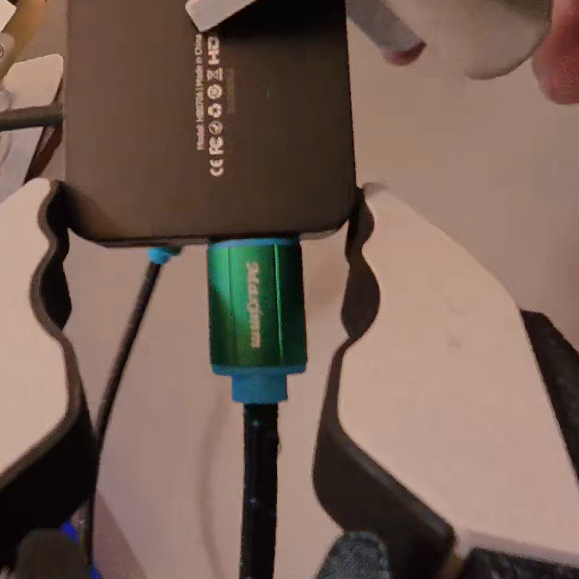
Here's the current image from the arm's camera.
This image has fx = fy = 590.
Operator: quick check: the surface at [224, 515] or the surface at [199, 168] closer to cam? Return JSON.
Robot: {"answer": "surface at [199, 168]"}
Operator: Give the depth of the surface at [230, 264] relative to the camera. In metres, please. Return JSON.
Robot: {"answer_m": 0.118}
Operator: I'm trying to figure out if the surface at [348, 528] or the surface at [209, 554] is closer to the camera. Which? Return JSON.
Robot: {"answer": "surface at [348, 528]"}
